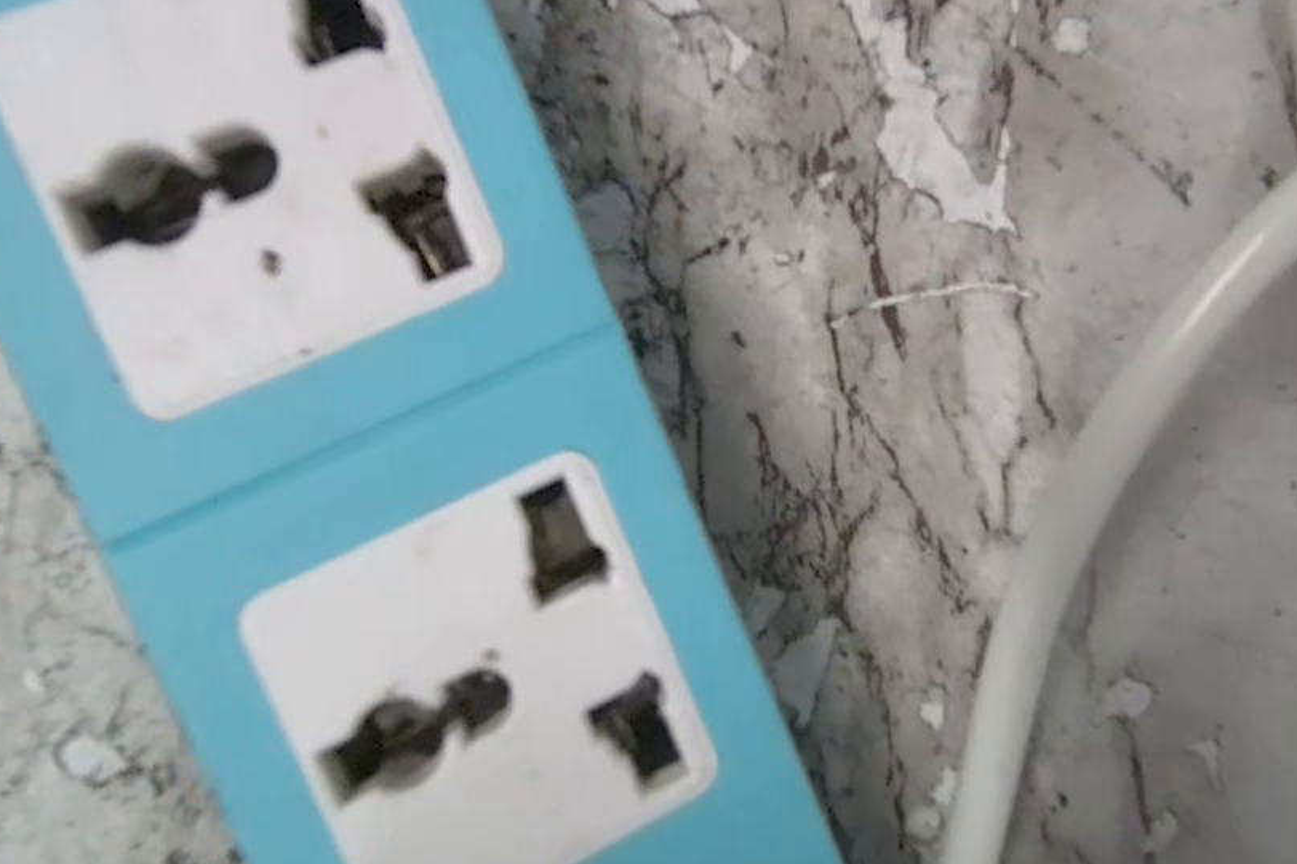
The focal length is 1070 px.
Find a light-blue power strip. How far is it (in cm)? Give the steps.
Location: (347, 453)
Endpoints: (183, 729), (688, 496)
Apparent size = sqrt((688 - 183)^2 + (729 - 496)^2) = 556 px
Actual size ≈ 4.6 cm
Depth = focal length * actual size / apparent size = 1070 * 4.6 / 556 = 8.9 cm
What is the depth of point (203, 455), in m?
0.090
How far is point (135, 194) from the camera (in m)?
0.089
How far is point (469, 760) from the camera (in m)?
0.095
